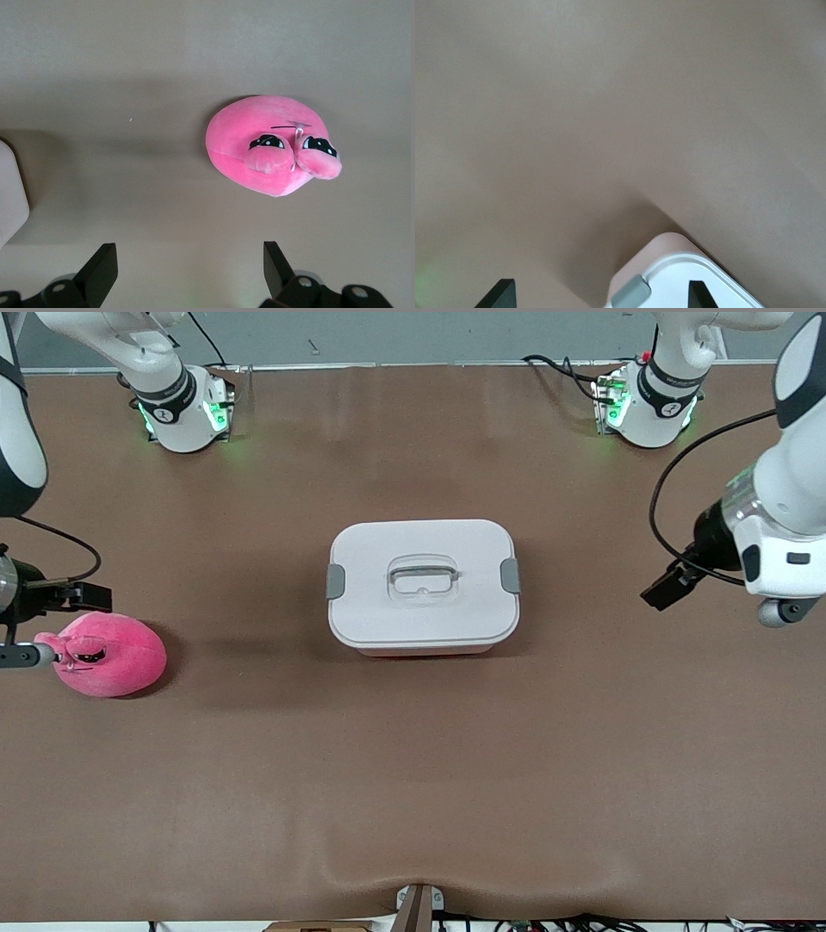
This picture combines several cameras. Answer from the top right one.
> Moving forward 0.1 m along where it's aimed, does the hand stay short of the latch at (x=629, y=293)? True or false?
true
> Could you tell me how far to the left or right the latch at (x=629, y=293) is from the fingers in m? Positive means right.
0.024
